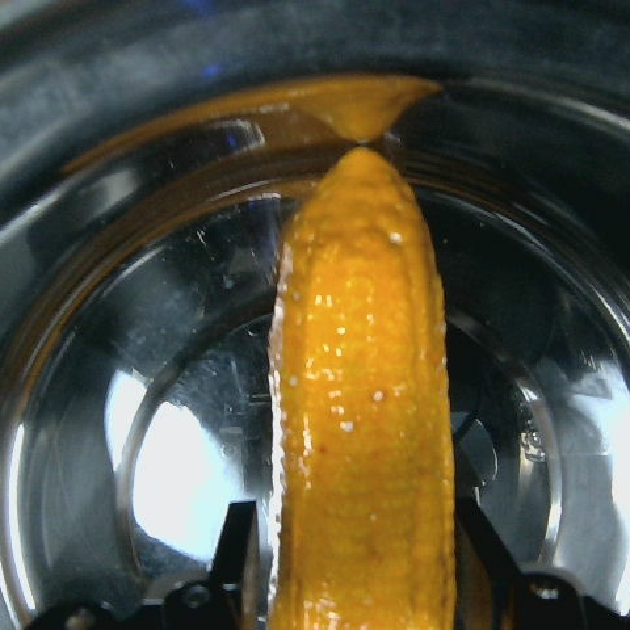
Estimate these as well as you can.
Prompt: To aim at the corn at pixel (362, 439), where should the TCP go, across and up or down?
Response: 0 cm right and 3 cm up

